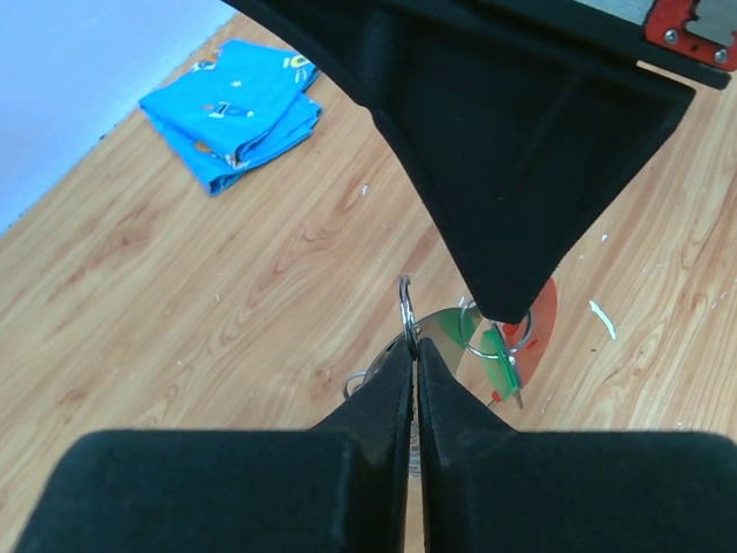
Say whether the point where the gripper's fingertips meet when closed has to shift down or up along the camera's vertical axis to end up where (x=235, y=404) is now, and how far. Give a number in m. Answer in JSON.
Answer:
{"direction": "down", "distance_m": 0.081}

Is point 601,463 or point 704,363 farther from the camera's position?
point 704,363

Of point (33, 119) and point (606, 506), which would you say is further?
point (33, 119)

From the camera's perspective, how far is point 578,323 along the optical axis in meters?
0.353

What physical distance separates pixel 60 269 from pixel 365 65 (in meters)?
0.538

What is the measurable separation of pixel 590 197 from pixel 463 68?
0.142ft

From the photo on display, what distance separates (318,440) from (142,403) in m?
0.441

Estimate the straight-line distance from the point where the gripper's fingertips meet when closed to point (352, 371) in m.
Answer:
0.245

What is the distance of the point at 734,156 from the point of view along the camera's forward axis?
38.3cm

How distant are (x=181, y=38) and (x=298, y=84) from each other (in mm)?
225

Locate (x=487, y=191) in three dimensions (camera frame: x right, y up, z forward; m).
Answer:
(0.029, 0.020, 0.118)

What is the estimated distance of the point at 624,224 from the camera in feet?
1.254

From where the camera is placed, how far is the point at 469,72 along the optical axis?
10.1 cm

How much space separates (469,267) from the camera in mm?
135

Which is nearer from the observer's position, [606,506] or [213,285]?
[606,506]

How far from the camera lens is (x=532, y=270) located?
0.132 m

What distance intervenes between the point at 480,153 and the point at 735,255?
340 millimetres

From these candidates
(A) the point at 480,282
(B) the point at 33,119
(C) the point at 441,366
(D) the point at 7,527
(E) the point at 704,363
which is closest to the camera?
(C) the point at 441,366

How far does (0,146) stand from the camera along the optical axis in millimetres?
576

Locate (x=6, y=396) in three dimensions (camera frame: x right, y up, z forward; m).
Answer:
(-0.319, -0.107, 0.470)

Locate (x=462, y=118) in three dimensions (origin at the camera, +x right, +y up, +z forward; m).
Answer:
(0.021, 0.035, 0.107)

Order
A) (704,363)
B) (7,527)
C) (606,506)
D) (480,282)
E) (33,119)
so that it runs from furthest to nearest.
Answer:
(33,119)
(7,527)
(704,363)
(480,282)
(606,506)

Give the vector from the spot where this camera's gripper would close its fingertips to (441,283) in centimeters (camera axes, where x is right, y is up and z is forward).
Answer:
(4.6, 1.4, 25.4)

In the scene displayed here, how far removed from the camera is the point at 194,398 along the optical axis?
41.5 cm

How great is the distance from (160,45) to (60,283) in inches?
13.27

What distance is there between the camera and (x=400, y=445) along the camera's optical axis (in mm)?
75

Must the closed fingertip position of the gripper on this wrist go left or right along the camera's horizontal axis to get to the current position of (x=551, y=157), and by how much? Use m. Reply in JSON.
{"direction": "right", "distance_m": 0.027}
